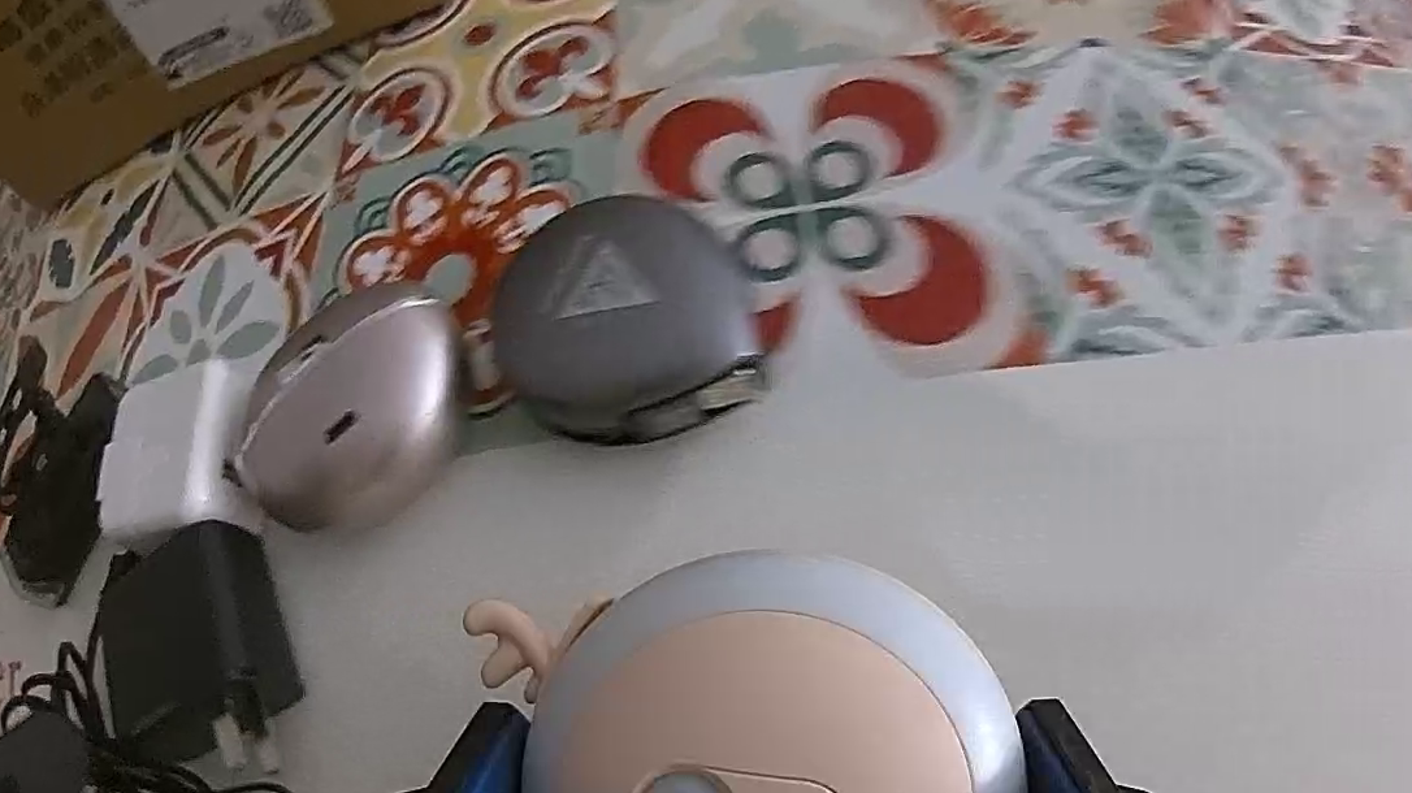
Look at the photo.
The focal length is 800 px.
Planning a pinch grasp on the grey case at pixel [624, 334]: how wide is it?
Width-wise, the grey case at pixel [624, 334] comes in at 5.2 centimeters.

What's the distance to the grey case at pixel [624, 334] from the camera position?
From the viewpoint of this photo, the grey case at pixel [624, 334] is 14.9 centimeters away.

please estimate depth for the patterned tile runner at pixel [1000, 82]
The depth of the patterned tile runner at pixel [1000, 82] is 19.0 centimeters.

